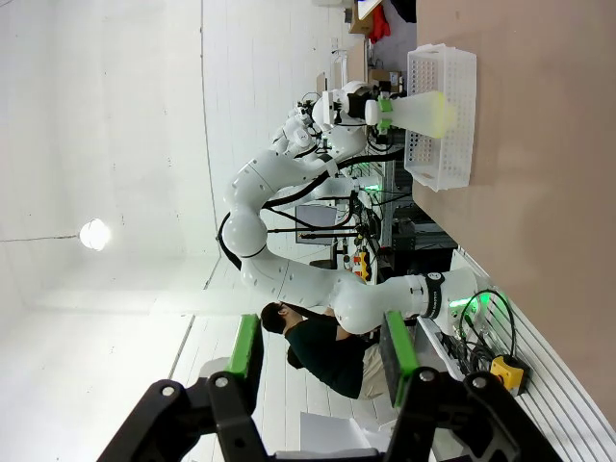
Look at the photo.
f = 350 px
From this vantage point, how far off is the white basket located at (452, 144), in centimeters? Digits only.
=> 61.4
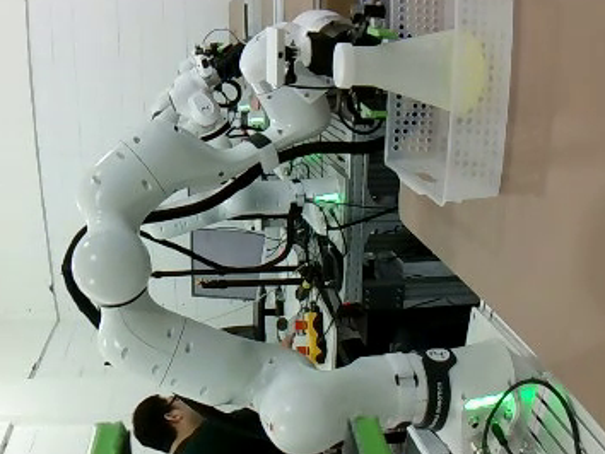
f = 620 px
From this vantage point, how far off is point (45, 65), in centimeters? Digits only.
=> 403.7
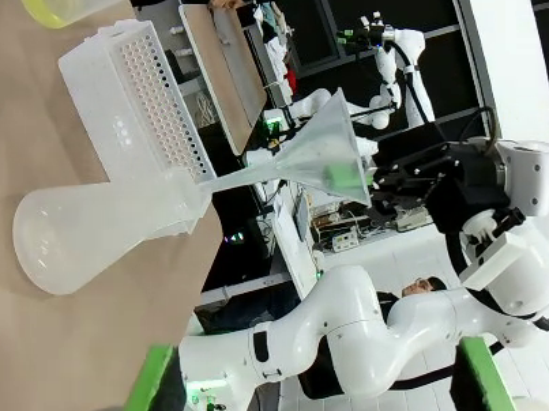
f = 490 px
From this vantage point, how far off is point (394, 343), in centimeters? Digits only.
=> 79.9
